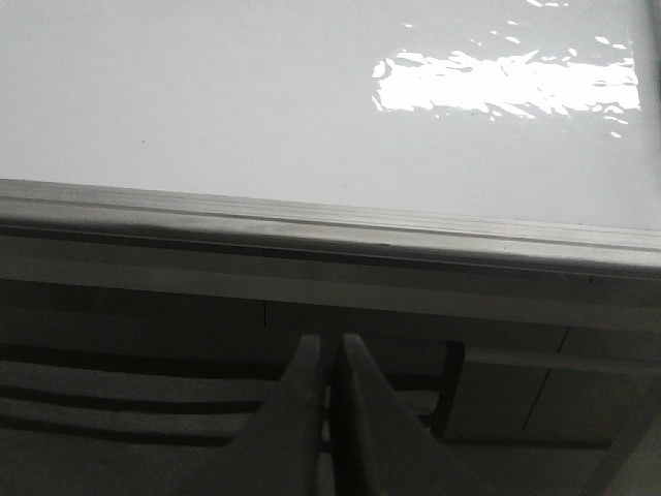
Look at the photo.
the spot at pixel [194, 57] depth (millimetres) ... 245
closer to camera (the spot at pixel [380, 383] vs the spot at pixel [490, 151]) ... spot at pixel [380, 383]
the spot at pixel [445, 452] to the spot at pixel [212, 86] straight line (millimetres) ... 209
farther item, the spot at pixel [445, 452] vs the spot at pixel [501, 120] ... spot at pixel [501, 120]
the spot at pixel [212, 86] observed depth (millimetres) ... 242
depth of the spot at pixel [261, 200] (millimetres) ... 232
